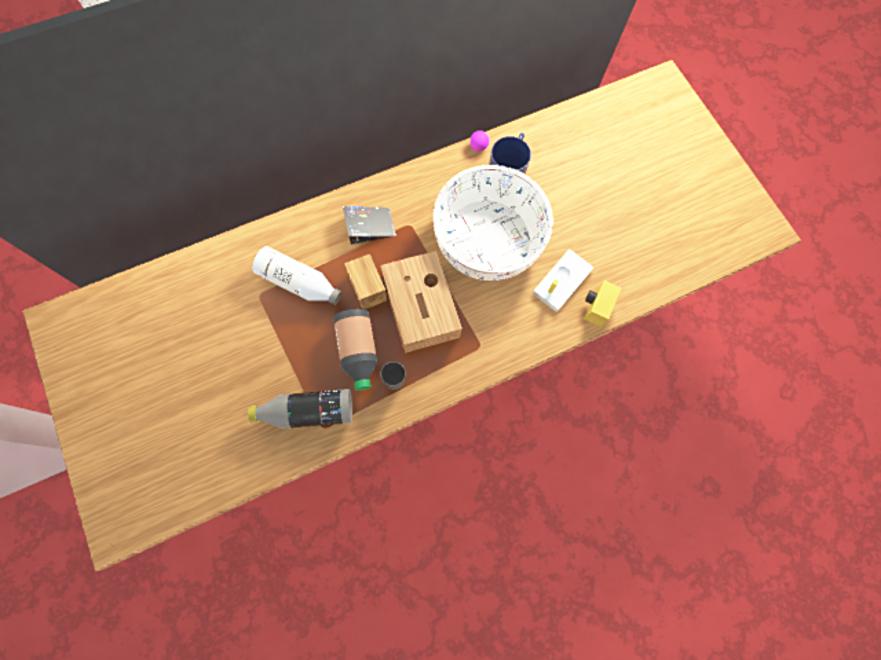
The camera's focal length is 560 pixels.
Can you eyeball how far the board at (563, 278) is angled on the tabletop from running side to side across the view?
50°

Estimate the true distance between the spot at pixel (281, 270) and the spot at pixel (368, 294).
177 mm

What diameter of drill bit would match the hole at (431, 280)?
29 mm

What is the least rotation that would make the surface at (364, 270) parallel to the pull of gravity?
90°

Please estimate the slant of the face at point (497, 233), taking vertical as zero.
90°

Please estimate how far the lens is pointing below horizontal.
73°

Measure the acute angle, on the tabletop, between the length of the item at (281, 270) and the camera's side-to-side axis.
27°

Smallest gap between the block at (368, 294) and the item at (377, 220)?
58 mm

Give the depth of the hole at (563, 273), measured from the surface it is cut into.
9 mm

